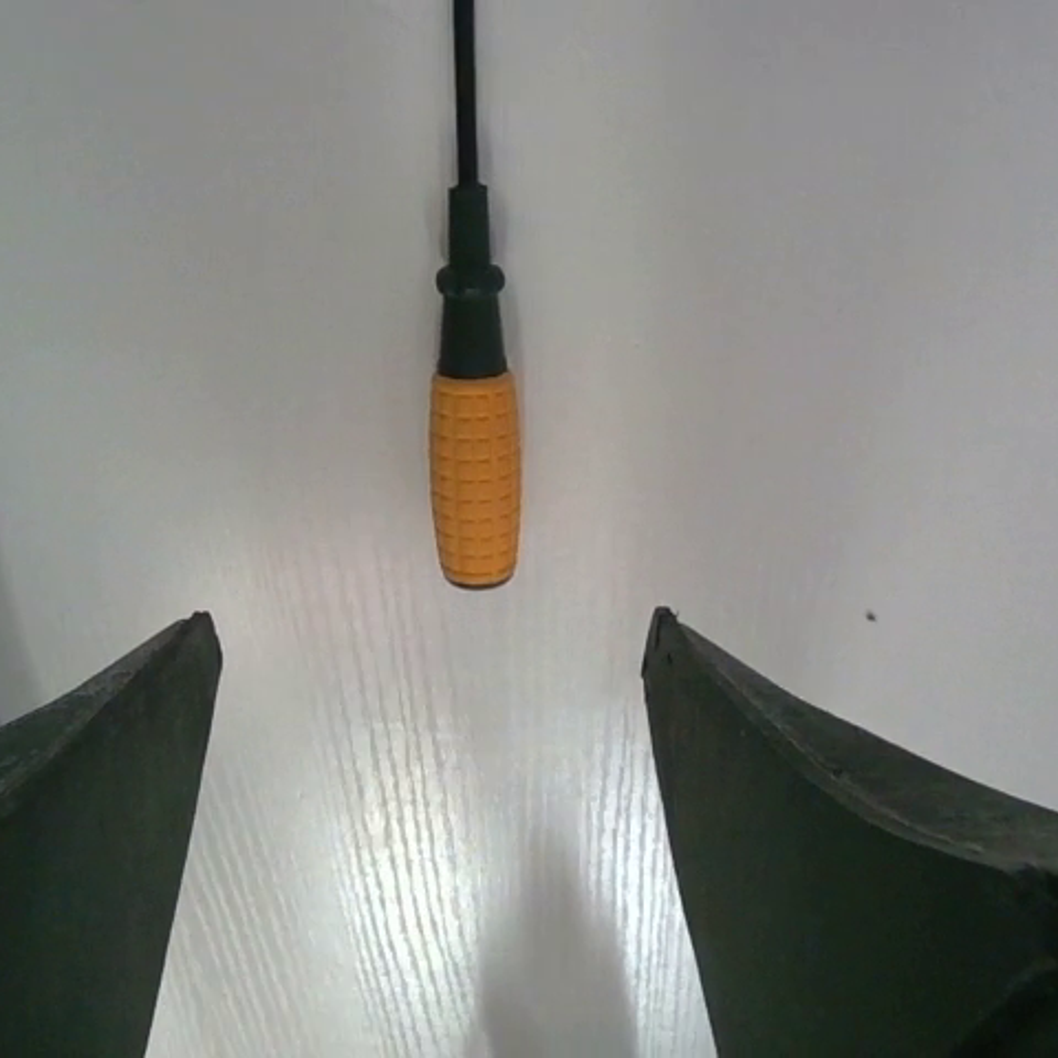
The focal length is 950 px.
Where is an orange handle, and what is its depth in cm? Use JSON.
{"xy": [474, 402], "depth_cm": 22.1}
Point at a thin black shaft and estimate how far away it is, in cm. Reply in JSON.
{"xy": [468, 133], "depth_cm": 20.5}
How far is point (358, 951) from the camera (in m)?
0.34
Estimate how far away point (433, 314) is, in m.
0.23
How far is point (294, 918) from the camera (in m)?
0.33
